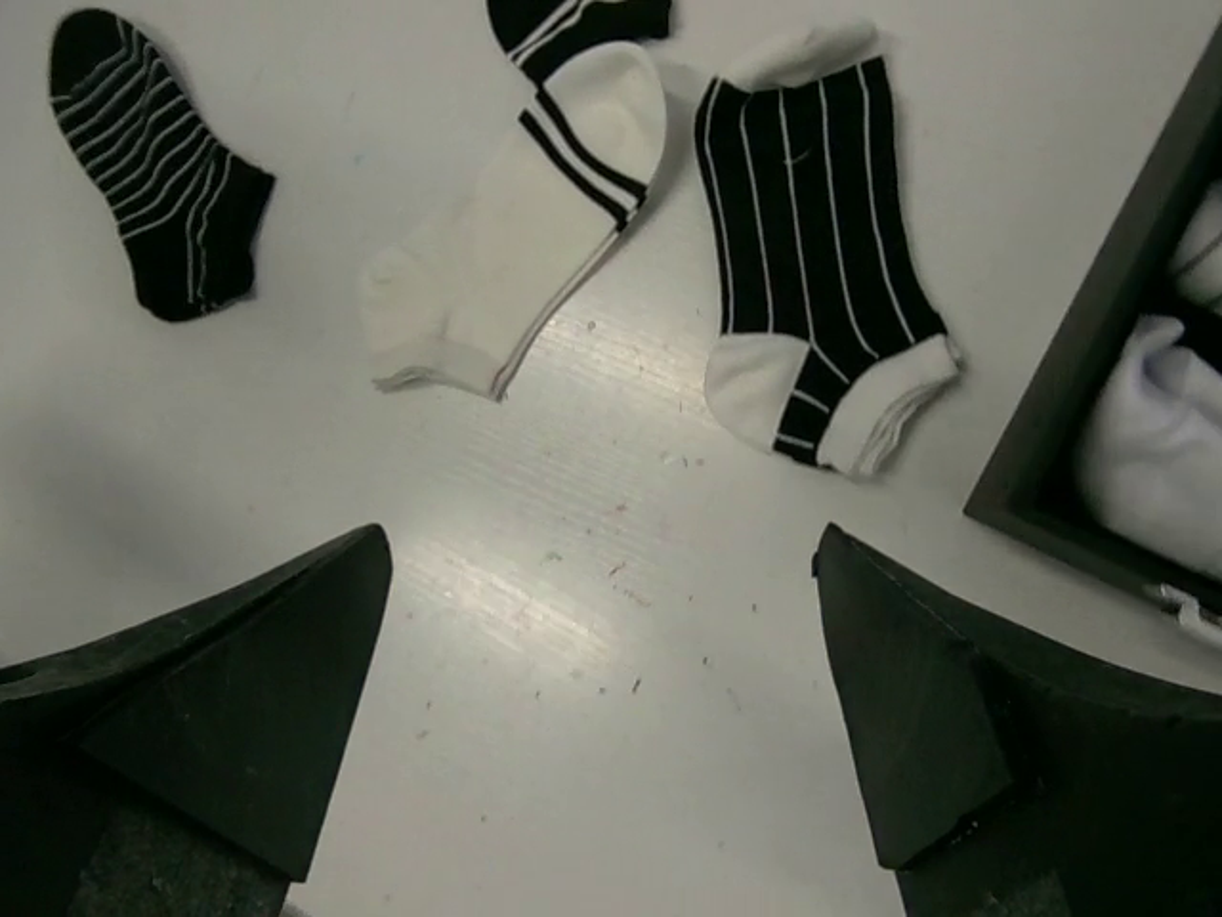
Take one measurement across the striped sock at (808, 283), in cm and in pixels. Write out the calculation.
Actual size ≈ 18.3 cm
Edges: (752, 55), (857, 476)
Size in the image = √((857 − 752)² + (476 − 55)²) = 434 px
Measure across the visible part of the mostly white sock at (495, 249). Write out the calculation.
Actual size ≈ 19.5 cm
Edges: (392, 389), (642, 52)
Size in the image = √((642 − 392)² + (389 − 52)²) = 420 px
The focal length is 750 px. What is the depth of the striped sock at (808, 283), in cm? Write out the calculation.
Depth = focal length × actual size ÷ size in the image = 750 × 18.3 ÷ 434 = 31.6 cm
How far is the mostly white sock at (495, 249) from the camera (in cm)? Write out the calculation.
Depth = focal length × actual size ÷ size in the image = 750 × 19.5 ÷ 420 = 34.8 cm
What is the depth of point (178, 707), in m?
0.081
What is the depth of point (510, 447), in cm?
35.7
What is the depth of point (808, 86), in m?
0.323
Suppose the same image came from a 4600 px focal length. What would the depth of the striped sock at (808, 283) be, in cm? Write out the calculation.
Depth = focal length × actual size ÷ size in the image = 4600 × 18.3 ÷ 434 = 194.0 cm
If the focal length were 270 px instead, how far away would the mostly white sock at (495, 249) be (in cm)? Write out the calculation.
Depth = focal length × actual size ÷ size in the image = 270 × 19.5 ÷ 420 = 12.5 cm
